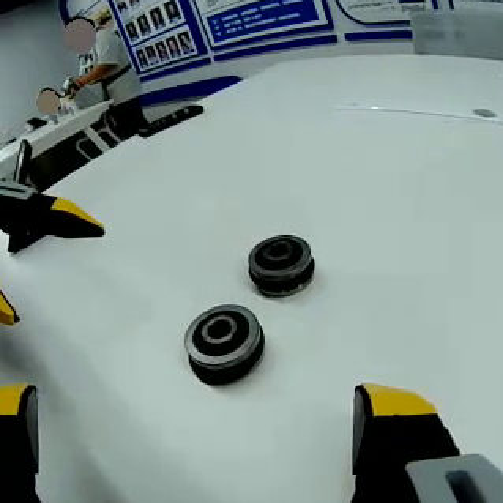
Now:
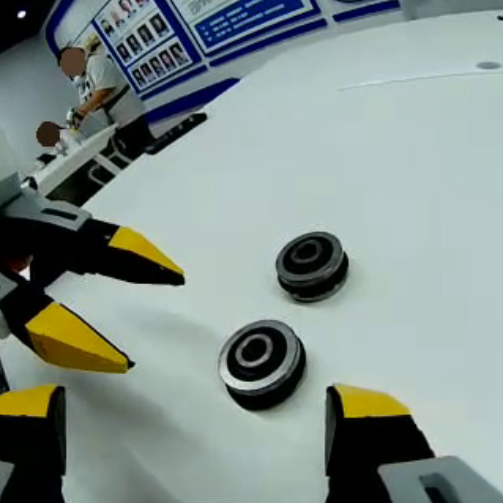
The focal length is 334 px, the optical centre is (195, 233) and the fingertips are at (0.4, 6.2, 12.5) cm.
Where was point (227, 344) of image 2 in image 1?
[195, 321]
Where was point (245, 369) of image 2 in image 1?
[209, 345]
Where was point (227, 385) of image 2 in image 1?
[191, 357]
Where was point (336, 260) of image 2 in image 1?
[304, 263]
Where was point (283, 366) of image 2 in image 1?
[243, 347]
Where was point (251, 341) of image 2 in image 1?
[217, 321]
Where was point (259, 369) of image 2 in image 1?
[222, 347]
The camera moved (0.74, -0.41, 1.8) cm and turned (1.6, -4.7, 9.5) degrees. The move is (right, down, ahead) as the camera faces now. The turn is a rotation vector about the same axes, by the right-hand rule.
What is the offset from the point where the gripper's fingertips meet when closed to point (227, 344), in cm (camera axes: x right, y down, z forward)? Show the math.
Match in image 1: (195, 321)
Lens distortion: too large to triangulate
Depth ≈ 16.6 cm
Right of the camera ≈ 1.7 cm
Down from the camera ≈ 5.7 cm
From the fingertips = (right, down, depth) - fingertips = (1.7, 5.7, 16.6) - (0.4, 6.2, 12.5) = (1.3, -0.5, 4.1) cm
Would the fingertips close on that exact spot? no
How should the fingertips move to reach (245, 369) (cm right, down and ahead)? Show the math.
Match in image 1: (209, 345)
Lens distortion: too large to triangulate
Depth ≈ 14.5 cm
Right of the camera ≈ 2.3 cm
Down from the camera ≈ 6.3 cm
From the fingertips = (right, down, depth) - fingertips = (2.3, 6.3, 14.5) - (0.4, 6.2, 12.5) = (1.9, 0.1, 2.0) cm
Would the fingertips close on that exact spot? no
